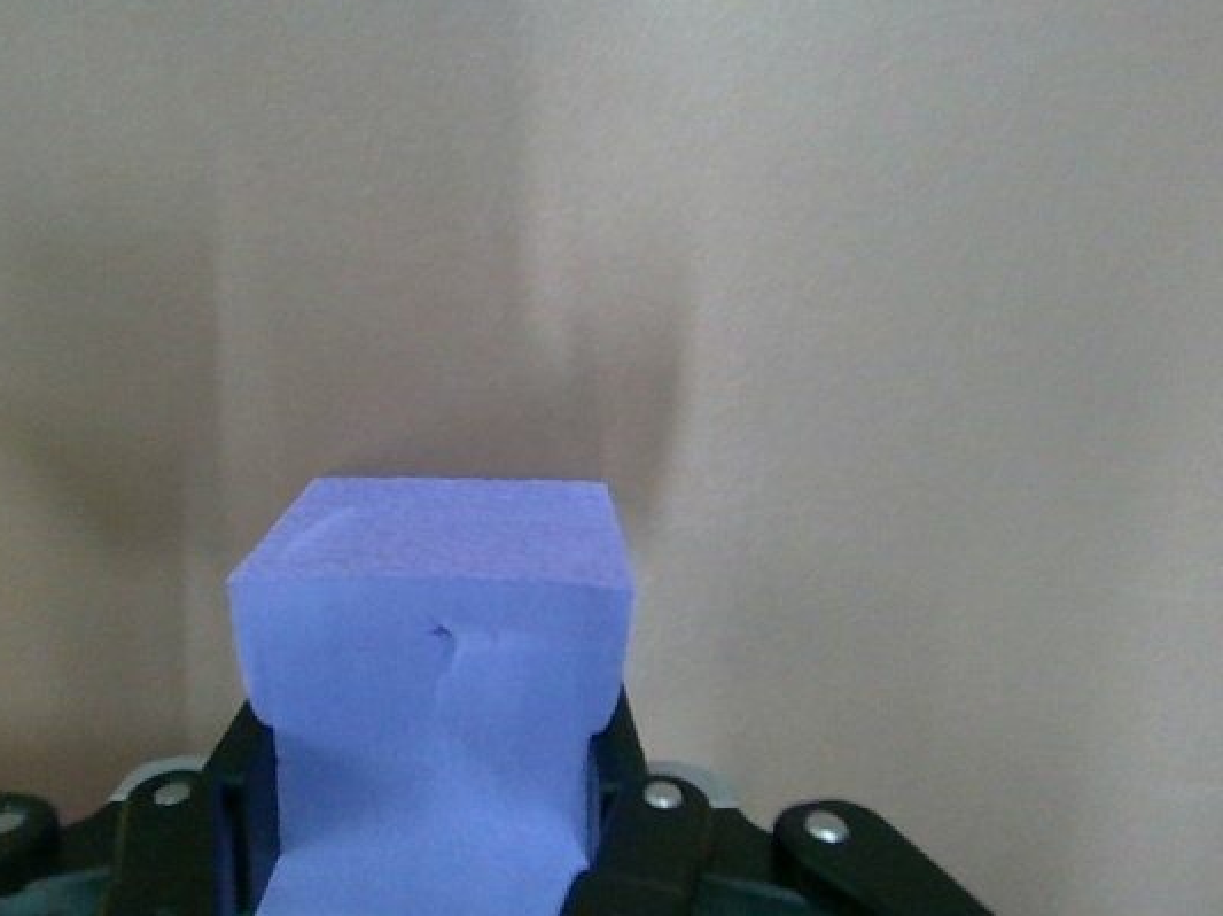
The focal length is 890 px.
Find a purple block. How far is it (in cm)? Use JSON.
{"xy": [430, 627], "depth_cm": 12.7}
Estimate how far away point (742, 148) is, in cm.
17.4
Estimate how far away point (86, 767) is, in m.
0.199
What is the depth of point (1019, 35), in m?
0.170
